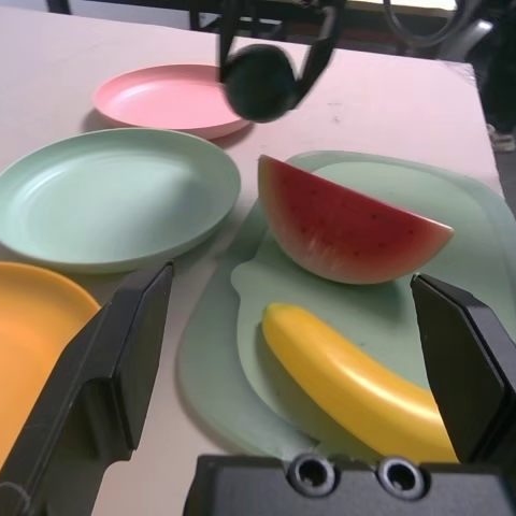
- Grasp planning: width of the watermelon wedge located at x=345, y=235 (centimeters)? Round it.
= 6
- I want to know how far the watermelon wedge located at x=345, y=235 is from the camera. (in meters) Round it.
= 0.28
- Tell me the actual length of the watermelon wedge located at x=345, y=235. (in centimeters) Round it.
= 11
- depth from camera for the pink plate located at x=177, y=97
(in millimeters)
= 532
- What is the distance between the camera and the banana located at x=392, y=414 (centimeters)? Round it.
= 19
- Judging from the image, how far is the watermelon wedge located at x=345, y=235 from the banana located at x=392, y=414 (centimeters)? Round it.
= 12
